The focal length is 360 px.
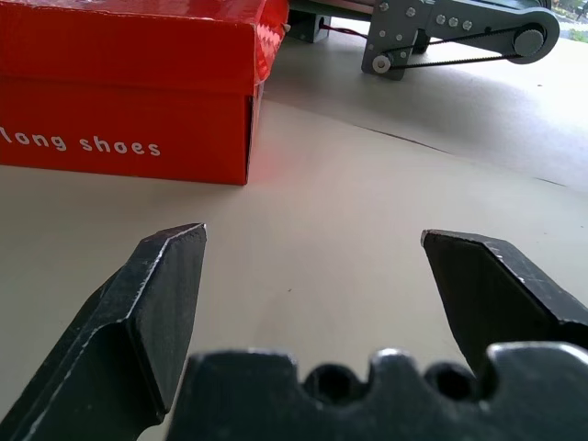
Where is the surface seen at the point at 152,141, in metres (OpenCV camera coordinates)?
(-0.068, -0.039, 0.179)

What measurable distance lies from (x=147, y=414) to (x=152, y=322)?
19 millimetres

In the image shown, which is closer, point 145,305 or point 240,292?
point 145,305

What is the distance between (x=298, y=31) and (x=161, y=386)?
0.402 m

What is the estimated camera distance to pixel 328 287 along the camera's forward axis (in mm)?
150

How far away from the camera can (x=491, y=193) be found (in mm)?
211

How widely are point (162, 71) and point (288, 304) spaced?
10.8 cm

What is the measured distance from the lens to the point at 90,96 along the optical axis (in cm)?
16.1

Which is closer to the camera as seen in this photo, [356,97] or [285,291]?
[285,291]

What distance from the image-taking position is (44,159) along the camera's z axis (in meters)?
0.192

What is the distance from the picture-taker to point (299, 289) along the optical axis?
0.485 feet

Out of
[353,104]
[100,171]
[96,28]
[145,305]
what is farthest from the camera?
[353,104]

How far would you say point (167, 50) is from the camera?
0.470 ft

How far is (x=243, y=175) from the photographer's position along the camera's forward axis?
0.637 ft

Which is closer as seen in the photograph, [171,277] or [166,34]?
[171,277]

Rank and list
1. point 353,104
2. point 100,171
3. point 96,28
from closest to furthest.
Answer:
point 96,28
point 100,171
point 353,104

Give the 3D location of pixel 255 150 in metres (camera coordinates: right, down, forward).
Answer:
(-0.021, -0.043, 0.226)

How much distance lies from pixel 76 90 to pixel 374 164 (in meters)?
0.160

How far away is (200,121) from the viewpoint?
16.9 cm

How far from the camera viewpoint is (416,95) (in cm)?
31.4

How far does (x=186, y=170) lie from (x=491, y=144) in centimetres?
21.0

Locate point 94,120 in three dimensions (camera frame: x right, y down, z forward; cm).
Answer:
(-9.3, -4.7, 17.2)

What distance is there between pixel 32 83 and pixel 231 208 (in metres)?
0.104
